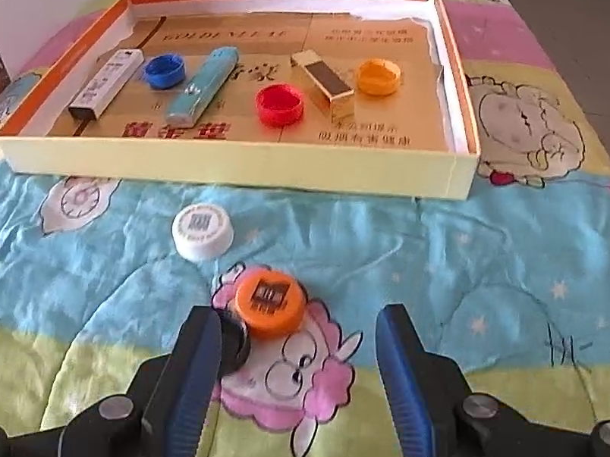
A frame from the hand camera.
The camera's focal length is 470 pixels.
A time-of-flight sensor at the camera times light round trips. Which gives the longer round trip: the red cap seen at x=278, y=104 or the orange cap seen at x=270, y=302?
the red cap
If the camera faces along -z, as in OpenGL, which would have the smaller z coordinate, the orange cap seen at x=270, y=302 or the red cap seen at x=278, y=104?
the red cap
